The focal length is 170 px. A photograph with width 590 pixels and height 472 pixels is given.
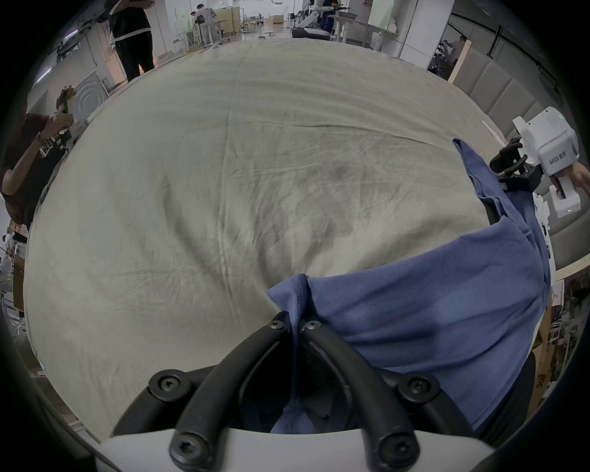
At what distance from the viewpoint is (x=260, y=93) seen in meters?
0.159

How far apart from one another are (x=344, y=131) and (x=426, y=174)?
0.294ft

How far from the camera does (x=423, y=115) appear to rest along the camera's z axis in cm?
17.7

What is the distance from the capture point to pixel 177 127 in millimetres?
145

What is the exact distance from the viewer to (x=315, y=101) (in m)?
0.155

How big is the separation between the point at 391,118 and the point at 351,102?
52mm

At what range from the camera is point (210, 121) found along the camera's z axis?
0.479 feet

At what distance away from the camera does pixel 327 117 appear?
0.145 metres

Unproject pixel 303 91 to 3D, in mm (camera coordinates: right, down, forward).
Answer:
(10, -176, 164)

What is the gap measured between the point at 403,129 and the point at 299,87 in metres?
0.136

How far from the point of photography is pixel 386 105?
0.557ft

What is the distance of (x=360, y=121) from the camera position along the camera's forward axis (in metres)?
0.146

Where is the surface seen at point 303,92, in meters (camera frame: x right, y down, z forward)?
(0.009, -0.172, 0.162)

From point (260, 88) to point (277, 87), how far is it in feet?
0.070

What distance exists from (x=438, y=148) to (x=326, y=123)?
145 mm

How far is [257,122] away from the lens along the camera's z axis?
0.144m

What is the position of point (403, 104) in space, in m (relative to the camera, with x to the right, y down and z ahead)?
(0.161, -0.198, 0.179)
